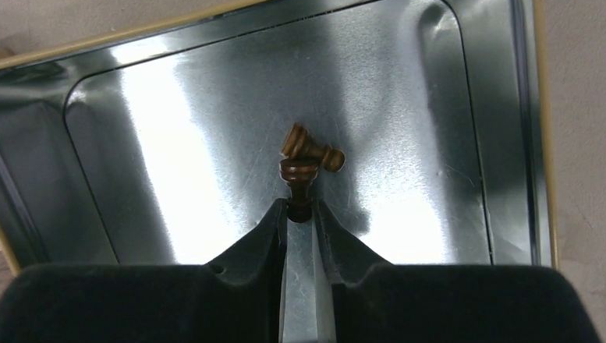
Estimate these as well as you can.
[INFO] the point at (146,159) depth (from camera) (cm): 16
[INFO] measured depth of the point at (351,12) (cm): 14
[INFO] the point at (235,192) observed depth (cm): 16
